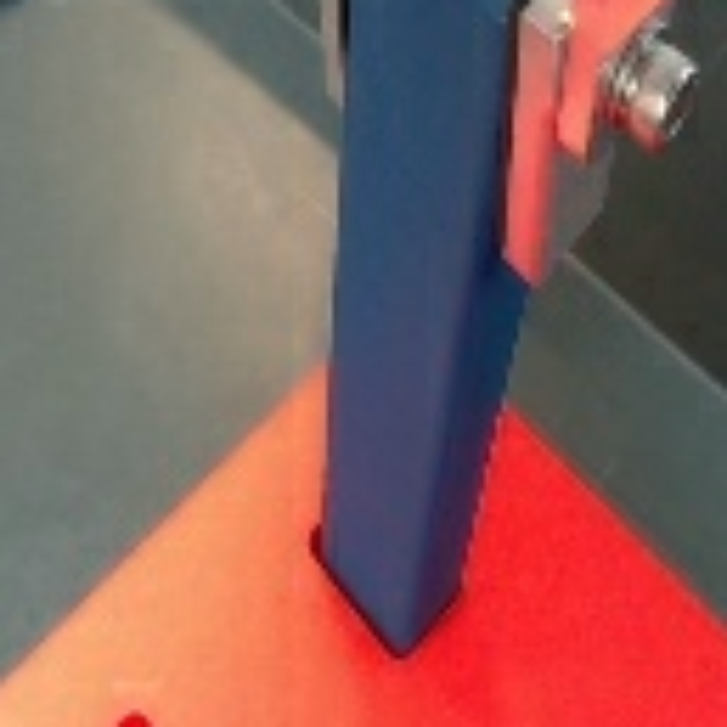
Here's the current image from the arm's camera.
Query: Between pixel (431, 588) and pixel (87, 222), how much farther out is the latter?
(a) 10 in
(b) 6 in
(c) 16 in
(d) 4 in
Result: b
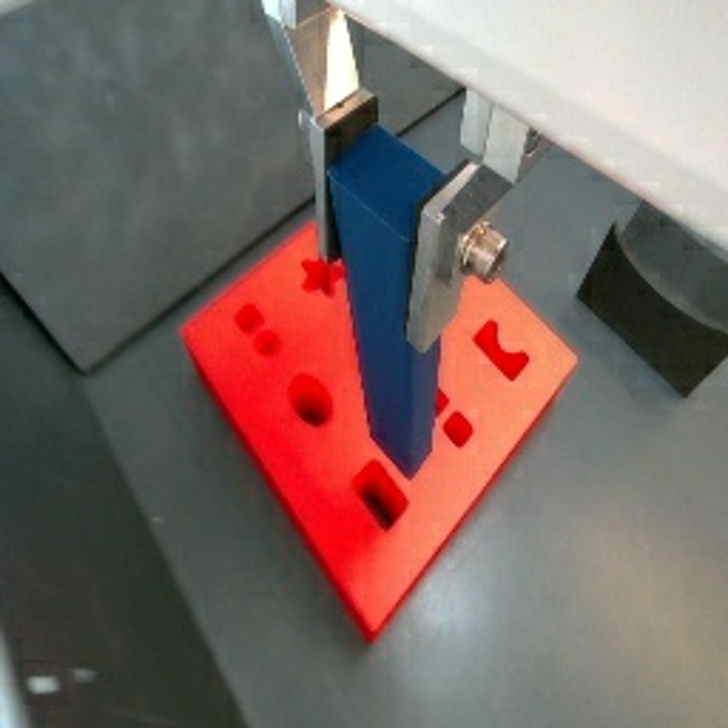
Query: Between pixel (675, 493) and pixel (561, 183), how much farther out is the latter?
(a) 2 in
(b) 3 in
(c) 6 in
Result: c
